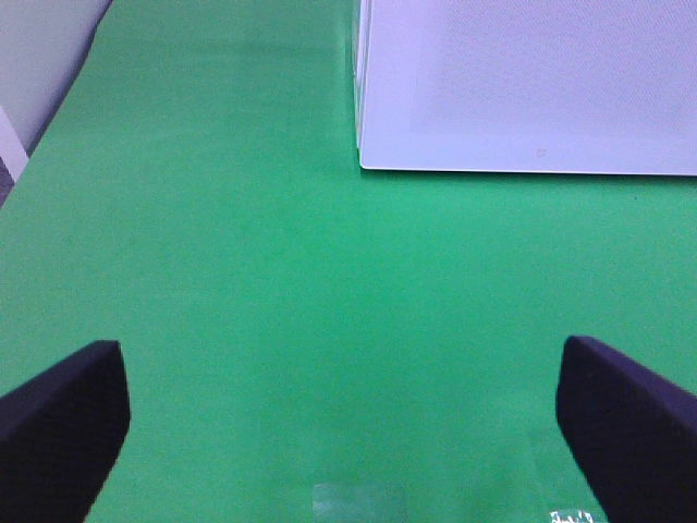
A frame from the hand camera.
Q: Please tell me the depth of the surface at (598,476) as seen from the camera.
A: Around 4.2 inches.
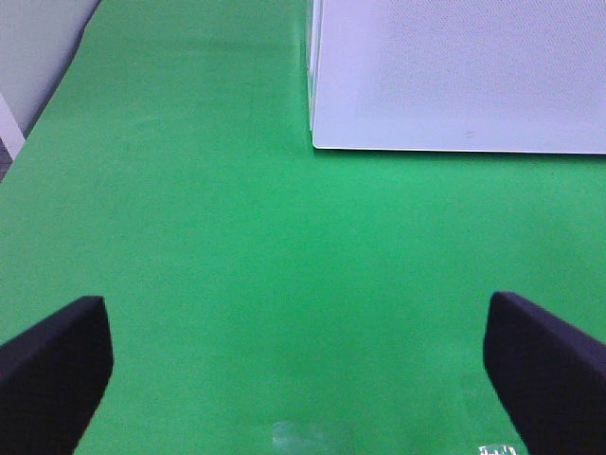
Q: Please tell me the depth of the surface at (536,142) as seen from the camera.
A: Around 21.2 inches.
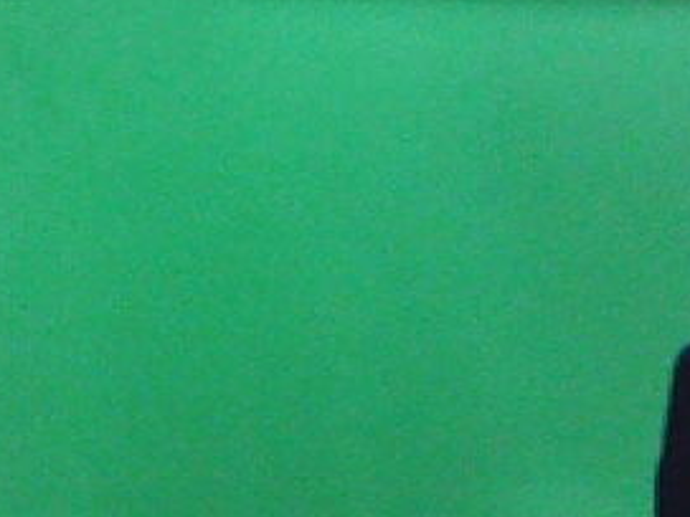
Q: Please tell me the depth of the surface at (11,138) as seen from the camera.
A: Around 18.8 inches.
